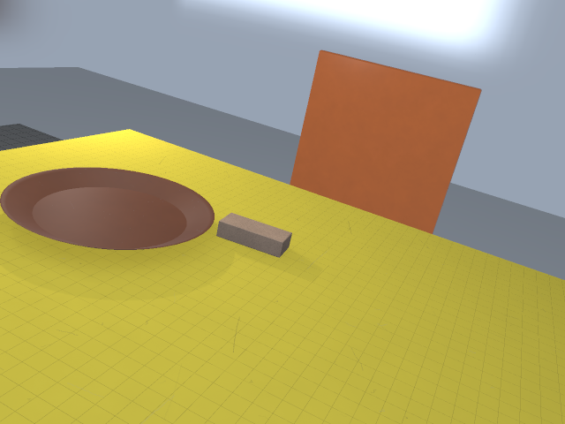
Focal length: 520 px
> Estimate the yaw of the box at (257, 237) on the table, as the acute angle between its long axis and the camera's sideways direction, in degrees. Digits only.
19
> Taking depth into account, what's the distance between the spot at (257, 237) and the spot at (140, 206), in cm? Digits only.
18.5
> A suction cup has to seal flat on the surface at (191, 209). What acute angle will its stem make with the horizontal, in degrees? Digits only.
63
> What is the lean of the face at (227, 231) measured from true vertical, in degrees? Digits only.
0
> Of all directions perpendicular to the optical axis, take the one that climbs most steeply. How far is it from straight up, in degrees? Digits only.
21
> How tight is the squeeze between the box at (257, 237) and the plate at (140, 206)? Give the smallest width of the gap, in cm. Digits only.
0.7
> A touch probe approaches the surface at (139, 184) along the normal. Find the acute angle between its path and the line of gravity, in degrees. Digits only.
28
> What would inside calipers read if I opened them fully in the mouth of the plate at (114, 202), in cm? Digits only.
27.1
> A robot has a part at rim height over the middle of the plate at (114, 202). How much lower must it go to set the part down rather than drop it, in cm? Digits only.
1.9
